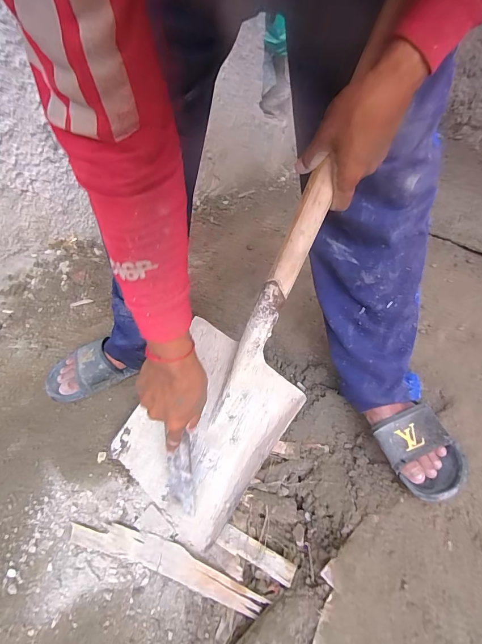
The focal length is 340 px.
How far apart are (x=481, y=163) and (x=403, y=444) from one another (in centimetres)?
169.4

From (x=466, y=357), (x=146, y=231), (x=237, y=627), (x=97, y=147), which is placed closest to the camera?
(x=97, y=147)

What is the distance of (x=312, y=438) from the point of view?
63.8 centimetres

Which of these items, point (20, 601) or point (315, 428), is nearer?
point (20, 601)

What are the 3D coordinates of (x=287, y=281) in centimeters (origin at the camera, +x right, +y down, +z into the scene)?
(6.2, -5.4, 45.2)

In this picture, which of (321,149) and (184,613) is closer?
(321,149)

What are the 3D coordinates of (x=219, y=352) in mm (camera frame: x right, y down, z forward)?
(-36, 52, 567)

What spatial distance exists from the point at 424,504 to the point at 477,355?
1.219ft

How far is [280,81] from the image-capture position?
1170mm

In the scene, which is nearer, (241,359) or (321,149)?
(321,149)

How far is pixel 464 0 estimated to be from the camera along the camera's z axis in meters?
0.261

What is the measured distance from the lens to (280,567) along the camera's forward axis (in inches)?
18.60

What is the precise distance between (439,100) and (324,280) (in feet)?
0.929

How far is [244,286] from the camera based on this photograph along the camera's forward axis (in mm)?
902

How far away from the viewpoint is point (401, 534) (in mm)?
488

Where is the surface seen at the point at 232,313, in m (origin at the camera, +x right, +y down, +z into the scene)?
(-0.022, -0.021, 0.860)

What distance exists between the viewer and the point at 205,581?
487mm

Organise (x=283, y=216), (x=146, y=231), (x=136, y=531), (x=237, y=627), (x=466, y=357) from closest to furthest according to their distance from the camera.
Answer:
(x=146, y=231)
(x=237, y=627)
(x=136, y=531)
(x=466, y=357)
(x=283, y=216)

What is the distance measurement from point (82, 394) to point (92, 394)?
19 millimetres

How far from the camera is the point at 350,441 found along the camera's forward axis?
63.3 cm

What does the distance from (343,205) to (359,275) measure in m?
0.148

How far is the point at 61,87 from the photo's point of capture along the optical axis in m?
0.221

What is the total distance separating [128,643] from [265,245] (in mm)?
874
